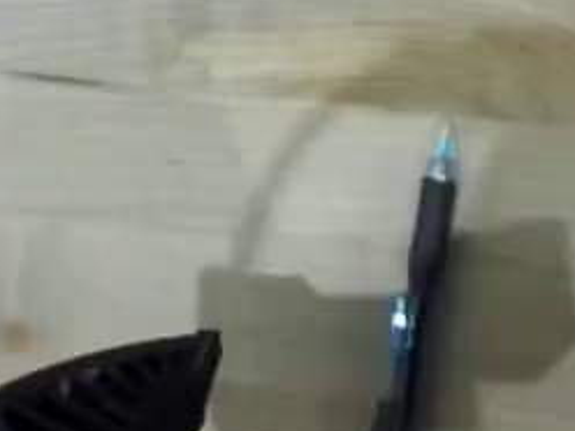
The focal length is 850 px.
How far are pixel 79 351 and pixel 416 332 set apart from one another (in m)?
0.11

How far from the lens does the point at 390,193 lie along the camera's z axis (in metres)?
0.27

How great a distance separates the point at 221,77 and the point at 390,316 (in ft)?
0.30

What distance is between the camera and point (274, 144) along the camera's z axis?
273mm

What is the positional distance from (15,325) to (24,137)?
0.202 ft

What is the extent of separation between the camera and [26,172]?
28.8 centimetres

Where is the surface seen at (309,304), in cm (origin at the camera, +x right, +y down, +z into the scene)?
(0.7, 2.9, 27.4)

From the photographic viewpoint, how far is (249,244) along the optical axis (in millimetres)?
276

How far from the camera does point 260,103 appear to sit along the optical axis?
0.895 ft

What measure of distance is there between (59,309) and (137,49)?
0.09 metres

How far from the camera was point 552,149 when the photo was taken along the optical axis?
257 millimetres

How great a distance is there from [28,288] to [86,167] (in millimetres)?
45

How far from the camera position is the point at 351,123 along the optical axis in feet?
0.88

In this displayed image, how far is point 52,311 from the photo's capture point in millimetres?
289

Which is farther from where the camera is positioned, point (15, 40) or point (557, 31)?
point (15, 40)

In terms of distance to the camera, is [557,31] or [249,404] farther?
[249,404]

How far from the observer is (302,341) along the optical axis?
27.5 cm

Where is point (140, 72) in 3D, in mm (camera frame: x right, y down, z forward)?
(-45, -44, 279)

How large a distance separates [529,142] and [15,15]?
16.6 cm

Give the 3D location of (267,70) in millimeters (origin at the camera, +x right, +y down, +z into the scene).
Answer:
(-5, -45, 272)
